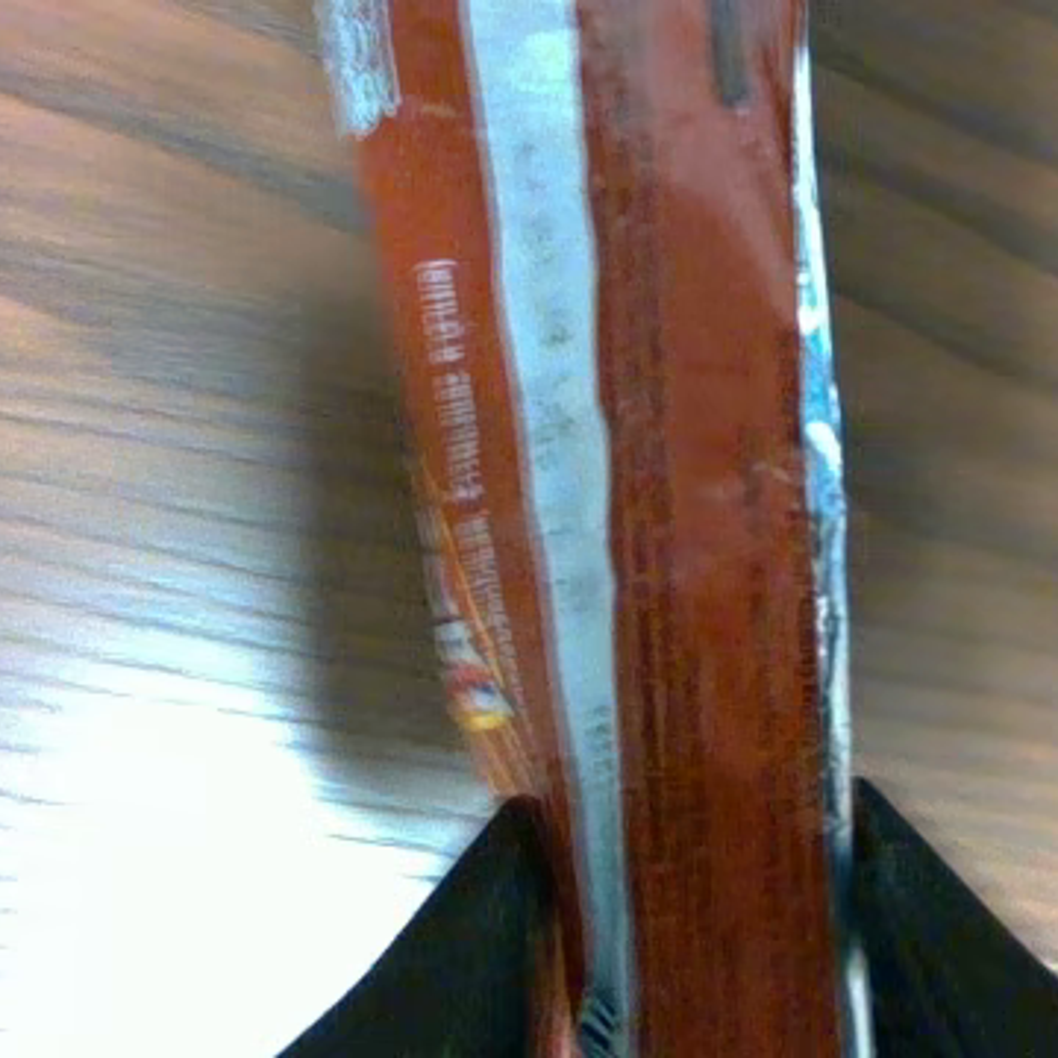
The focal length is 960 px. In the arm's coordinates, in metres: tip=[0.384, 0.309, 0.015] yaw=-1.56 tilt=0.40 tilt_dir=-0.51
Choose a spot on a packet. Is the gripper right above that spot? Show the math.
Packet: pixel (580, 130)
Going straight down, the gripper lands at: (665, 874)
Error right in the picture ≈ -0.009 m
Error up in the picture ≈ 0.068 m
Picture right, in the arm's axes = (cos(yaw), sin(yaw)) = (cos(-1.56), sin(-1.56)) = (0.011, -1.000)
Picture up, in the arm's axes = (-sin(yaw), cos(yaw)) = (1.000, 0.011)
Move = error right × picture right + error up × picture up = -0.009 × (0.011, -1.000) + 0.068 × (1.000, 0.011) = (0.068, 0.010) m
Goal = tip + move = (0.384, 0.309) + (0.068, 0.010) = (0.452, 0.319) m
Distance to move = √(0.068² + 0.010²) = 0.069 m
Lined up (within 0.02 m)? 0.069 ≥ 0.02, so no
